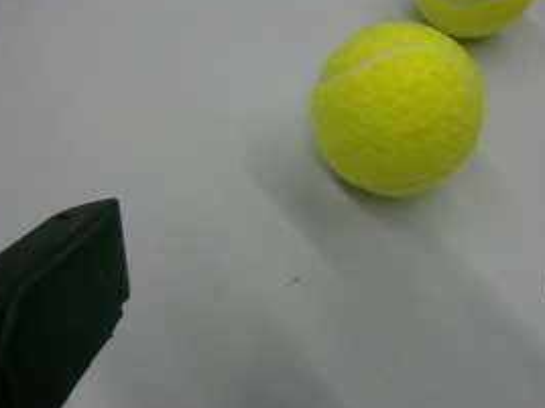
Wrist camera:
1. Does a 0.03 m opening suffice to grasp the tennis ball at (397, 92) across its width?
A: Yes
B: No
B: No
